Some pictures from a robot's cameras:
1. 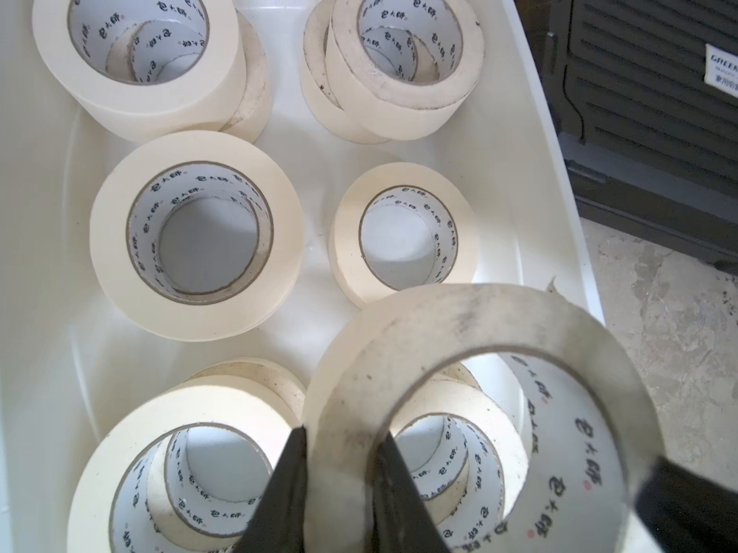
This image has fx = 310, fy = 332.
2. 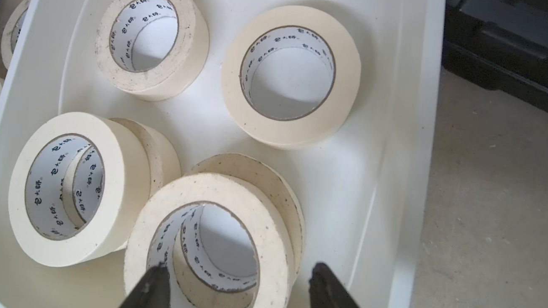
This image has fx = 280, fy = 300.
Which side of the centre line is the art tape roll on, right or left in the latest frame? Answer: Left.
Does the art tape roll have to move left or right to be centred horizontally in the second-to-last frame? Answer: Right.
